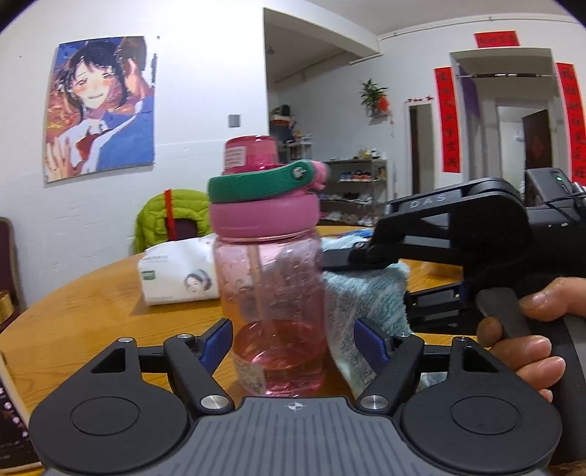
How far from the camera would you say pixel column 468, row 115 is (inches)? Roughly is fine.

90in

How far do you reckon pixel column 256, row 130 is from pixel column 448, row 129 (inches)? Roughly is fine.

72in

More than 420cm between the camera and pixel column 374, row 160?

nope

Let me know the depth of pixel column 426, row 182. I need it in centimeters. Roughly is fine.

253cm

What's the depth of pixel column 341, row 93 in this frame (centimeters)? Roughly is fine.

295cm

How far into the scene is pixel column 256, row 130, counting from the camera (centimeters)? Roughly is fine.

174cm

